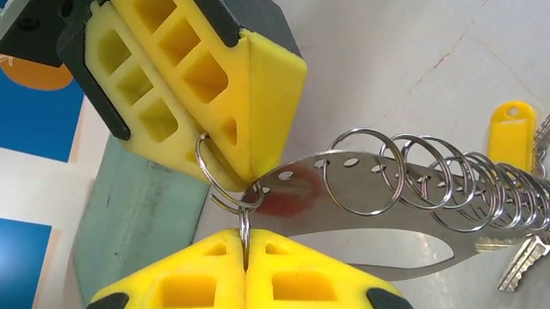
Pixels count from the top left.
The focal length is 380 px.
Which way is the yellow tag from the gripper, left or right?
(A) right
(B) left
A

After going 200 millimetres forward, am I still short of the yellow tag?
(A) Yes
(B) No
B

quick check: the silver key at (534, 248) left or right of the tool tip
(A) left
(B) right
B

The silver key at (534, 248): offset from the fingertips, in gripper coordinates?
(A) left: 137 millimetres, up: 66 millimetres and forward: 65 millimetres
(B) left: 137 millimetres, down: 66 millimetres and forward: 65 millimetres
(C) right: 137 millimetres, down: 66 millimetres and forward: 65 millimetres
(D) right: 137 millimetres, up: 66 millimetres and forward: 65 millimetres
C

